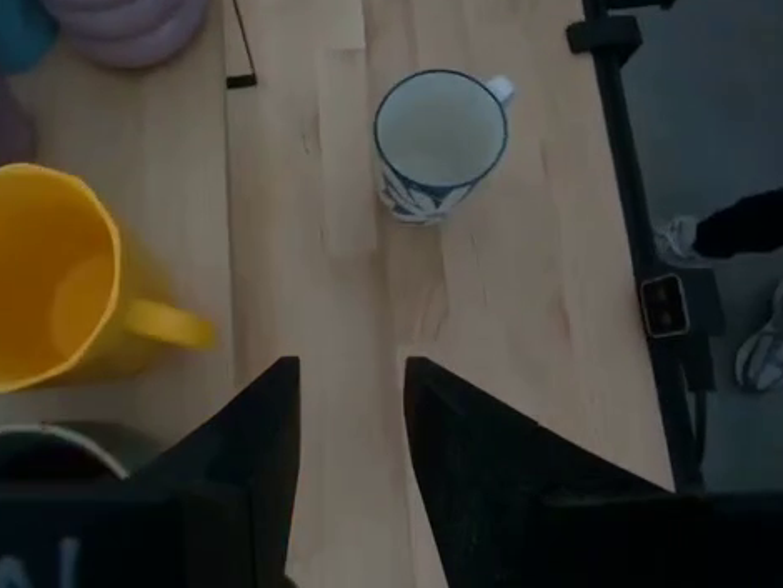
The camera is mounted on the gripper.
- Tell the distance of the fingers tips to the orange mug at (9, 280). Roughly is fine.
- 21 centimetres
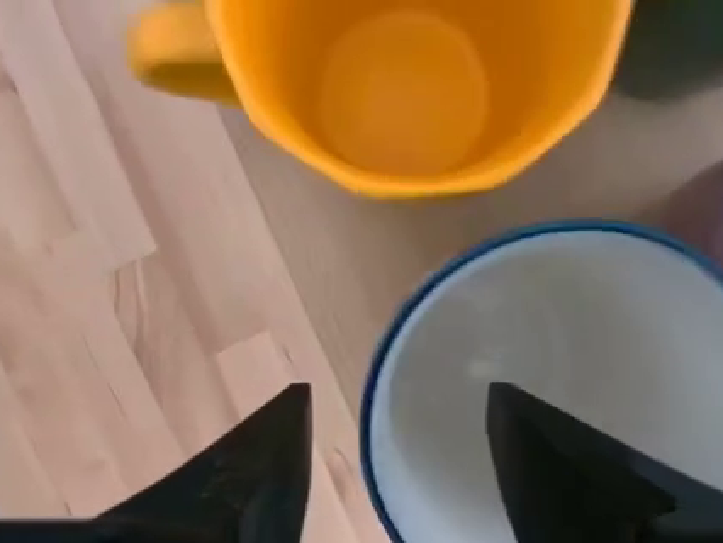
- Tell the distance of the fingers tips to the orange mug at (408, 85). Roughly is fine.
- 13 centimetres
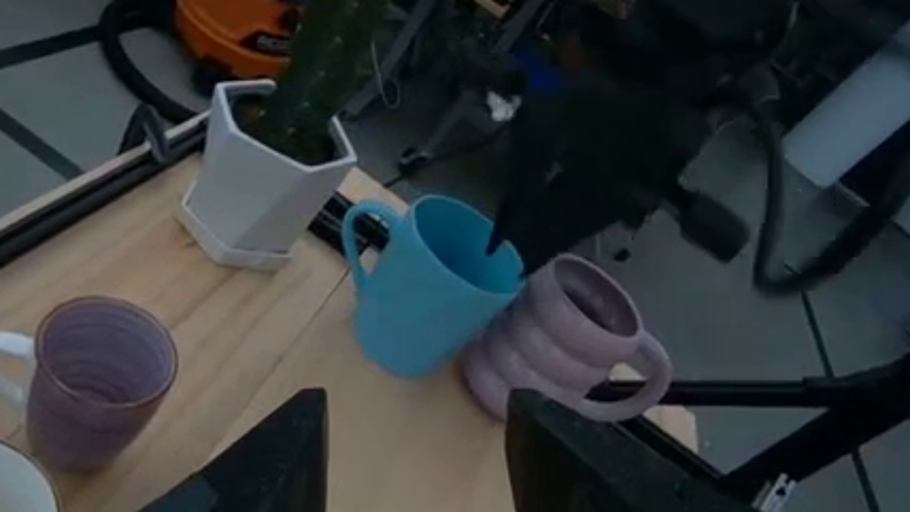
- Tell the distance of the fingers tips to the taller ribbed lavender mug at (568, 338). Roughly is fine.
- 35 centimetres
